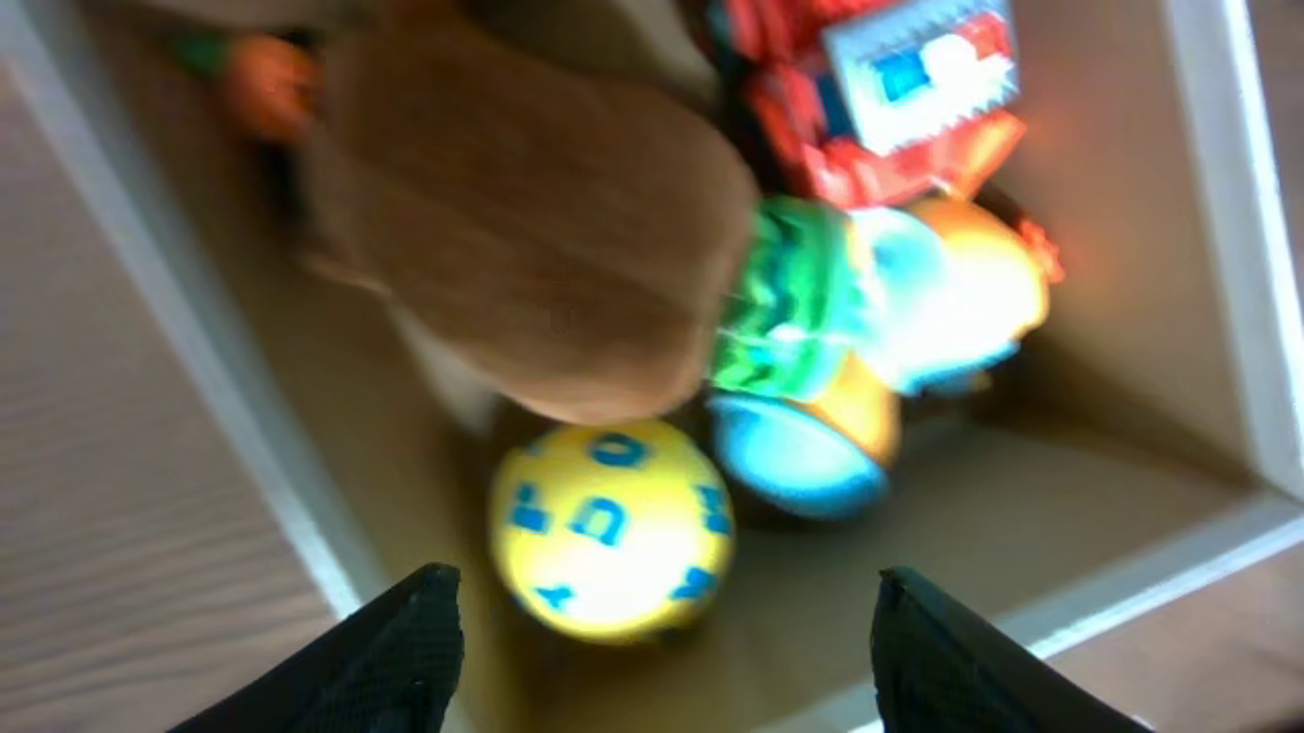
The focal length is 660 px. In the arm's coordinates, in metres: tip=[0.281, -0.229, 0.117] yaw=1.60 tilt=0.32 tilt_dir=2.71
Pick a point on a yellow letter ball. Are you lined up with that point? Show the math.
Yellow letter ball: at (608, 512)
Where the gripper would land: (612, 457)
Offset right in the picture ≈ -0.001 m
Offset up in the picture ≈ -0.011 m
Picture right, in the arm's axes = (cos(yaw), sin(yaw)) = (cos(1.60), sin(1.60)) = (-0.029, 1.000)
Picture up, in the arm's axes = (-sin(yaw), cos(yaw)) = (-1.000, -0.029)
Move = offset right × picture right + offset up × picture up = -0.001 × (-0.029, 1.000) + (-0.011) × (-1.000, -0.029) = (0.011, -0.001) m
Goal = tip + move = (0.281, -0.229) + (0.011, -0.001) = (0.292, -0.230) m
Distance to move = √(0.011² + (-0.001)²) = 0.011 m
Lined up (within 0.02 m)? 0.011 < 0.02, so yes
